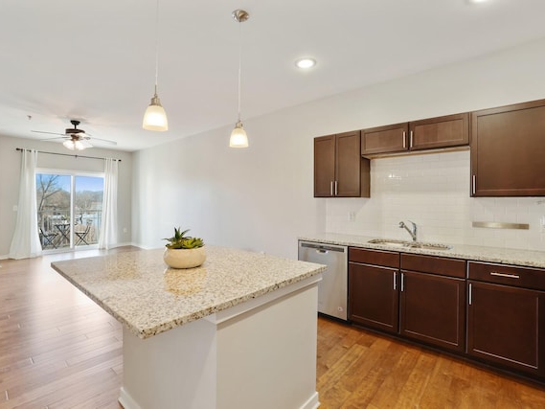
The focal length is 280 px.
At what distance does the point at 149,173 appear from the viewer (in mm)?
7436

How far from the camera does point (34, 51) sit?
266 centimetres

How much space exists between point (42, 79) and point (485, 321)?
507 centimetres

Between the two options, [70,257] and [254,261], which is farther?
[70,257]

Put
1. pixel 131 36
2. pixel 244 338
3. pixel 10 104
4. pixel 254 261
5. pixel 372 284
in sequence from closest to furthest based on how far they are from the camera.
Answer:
pixel 244 338 < pixel 254 261 < pixel 131 36 < pixel 372 284 < pixel 10 104

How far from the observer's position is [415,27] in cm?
230

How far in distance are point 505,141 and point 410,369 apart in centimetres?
204

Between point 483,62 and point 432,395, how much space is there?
2.92 metres

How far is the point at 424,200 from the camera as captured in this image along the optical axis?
10.1 feet

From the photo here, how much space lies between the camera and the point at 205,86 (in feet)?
11.5

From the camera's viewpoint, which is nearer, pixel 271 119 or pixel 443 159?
pixel 443 159

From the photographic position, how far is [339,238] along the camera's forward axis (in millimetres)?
3323

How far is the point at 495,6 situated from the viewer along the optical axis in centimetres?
206

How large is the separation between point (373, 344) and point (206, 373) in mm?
2013

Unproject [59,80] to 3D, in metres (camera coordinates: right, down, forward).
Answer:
(-2.48, -1.44, 3.29)

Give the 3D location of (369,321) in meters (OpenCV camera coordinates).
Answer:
(0.99, 1.20, 2.92)

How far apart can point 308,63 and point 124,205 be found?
7126 mm

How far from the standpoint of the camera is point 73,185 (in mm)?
7127

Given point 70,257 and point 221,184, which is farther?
point 70,257

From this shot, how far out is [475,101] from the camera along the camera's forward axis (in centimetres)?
275

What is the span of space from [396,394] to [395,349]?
0.67m

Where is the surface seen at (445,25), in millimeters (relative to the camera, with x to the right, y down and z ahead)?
(1381, -1427, 2276)

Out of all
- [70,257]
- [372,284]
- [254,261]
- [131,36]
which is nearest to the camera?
[254,261]
